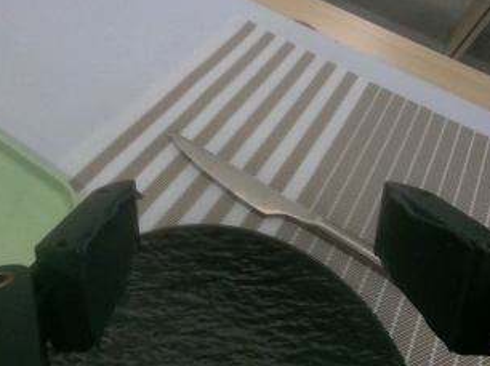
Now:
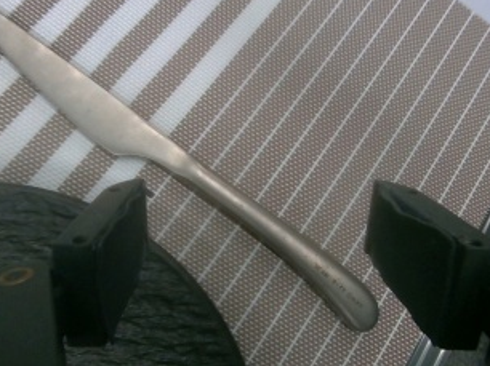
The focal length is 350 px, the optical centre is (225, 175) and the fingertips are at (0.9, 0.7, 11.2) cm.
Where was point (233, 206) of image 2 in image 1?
[345, 241]
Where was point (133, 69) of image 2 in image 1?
[267, 164]
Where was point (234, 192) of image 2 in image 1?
[343, 233]
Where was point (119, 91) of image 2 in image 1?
[261, 177]
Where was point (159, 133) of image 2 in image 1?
[290, 199]
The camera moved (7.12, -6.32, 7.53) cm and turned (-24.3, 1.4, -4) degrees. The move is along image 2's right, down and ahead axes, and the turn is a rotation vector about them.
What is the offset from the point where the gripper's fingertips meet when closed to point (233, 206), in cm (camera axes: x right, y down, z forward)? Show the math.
In image 1: (345, 241)
Lens distortion: small
Corrected for the turn = (345, 241) rotated by (24.3, -1.4, 4) degrees = (337, 98)
Disparity in y = 98 − 206 = -108 px
Pixels from centre = 98 − 175 = -77 px
Depth = (focal length × move down − pixels from centre × move ahead) / disparity = (350 × (-6.32) − (-77) × 7.53) / (-108) = (-2212 − (-579.81)) / (-108) = -1632.19 / (-108) = 15.1 cm
Right of the camera = (x − centre x) × depth / focal length = (233 − 225) × 15.1 / 350 = 0.3 cm
Down from the camera = (y − centre y) × depth / focal length = (206 − 175) × 15.1 / 350 = 1.3 cm
From the fingertips = (right, down, depth) − fingertips = (0.3, 1.3, 15.1) − (0.9, 0.7, 11.2) = (-0.6, 0.6, 3.9) cm
Between the fingers? no
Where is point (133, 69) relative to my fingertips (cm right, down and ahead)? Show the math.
In image 1: (267, 164)
Lens distortion: small
Corrected for the turn = (267, 164) rotated by (24.3, -1.4, 4) degrees = (269, 7)
Disparity in x = 269 − 133 = 136 px
Pixels from centre = 269 − 225 = 44 px
Depth = (focal length × move right − pixels from centre × move ahead) / disparity = (350 × 7.12 − 44 × 7.53) / 136 = (2492 − 331.32) / 136 = 2160.68 / 136 = 15.9 cm
Right of the camera = (x − centre x) × depth / focal length = (133 − 225) × 15.9 / 350 = -4.2 cm
Down from the camera = (y − centre y) × depth / focal length = (69 − 175) × 15.9 / 350 = -4.8 cm
From the fingertips = (right, down, depth) − fingertips = (-4.2, -4.8, 15.9) − (0.9, 0.7, 11.2) = (-5.1, -5.5, 4.7) cm
Between the fingers? no
